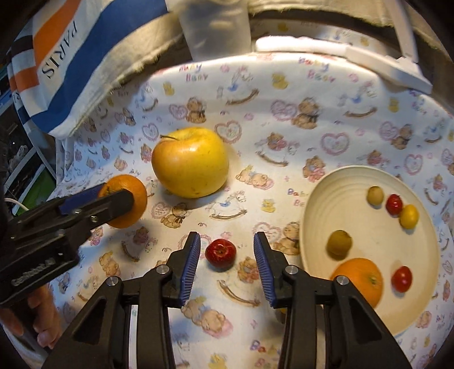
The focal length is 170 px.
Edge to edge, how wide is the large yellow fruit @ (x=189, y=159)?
I'd say 3.2 in.
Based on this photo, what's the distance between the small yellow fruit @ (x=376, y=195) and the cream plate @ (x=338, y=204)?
Around 2.1 in, point to point.
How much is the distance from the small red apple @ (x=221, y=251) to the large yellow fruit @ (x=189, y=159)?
roughly 3.6 in
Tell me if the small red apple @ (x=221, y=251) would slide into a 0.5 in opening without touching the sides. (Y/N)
N.
